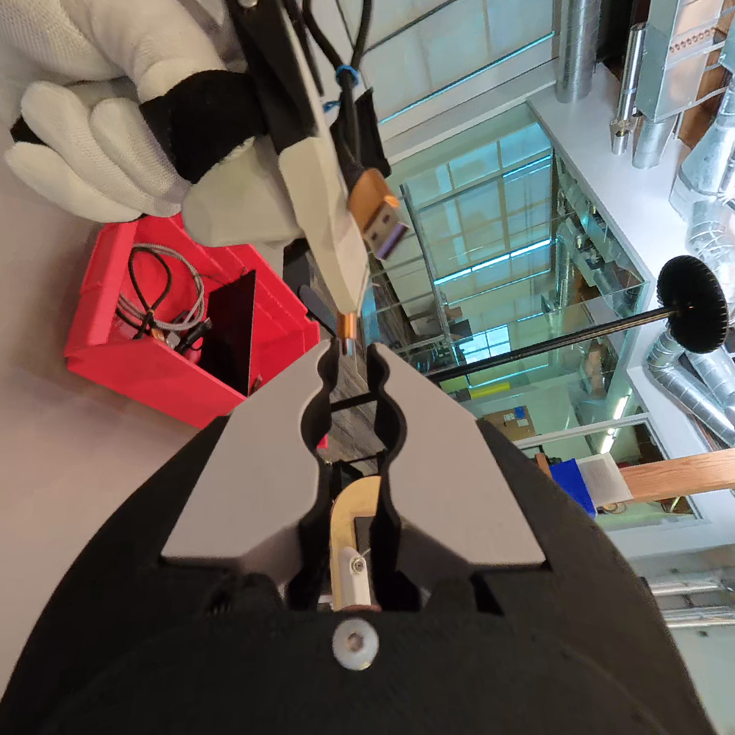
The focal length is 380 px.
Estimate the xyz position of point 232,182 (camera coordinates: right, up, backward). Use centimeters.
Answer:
(-4.7, 6.3, -13.1)

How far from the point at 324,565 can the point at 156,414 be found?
23.0cm

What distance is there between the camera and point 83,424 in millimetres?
303

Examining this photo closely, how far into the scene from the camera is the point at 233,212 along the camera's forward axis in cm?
13.3

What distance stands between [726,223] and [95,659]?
3.779 m

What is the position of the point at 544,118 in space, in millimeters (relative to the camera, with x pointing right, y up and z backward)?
(1879, 2674, -4299)

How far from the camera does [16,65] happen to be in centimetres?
13.5

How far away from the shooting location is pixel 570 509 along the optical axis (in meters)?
0.073

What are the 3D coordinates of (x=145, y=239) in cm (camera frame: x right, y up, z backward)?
(-25.2, 14.2, -42.3)

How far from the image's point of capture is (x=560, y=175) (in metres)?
4.915

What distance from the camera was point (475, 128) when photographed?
478.7cm

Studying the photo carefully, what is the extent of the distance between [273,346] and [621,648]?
584 mm

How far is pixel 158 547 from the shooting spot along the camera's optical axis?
0.062 meters

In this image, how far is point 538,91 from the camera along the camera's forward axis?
4487 millimetres

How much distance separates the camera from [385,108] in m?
4.748

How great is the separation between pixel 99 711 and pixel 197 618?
14 mm

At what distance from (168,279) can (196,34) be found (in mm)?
332

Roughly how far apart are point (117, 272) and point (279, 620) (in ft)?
1.173
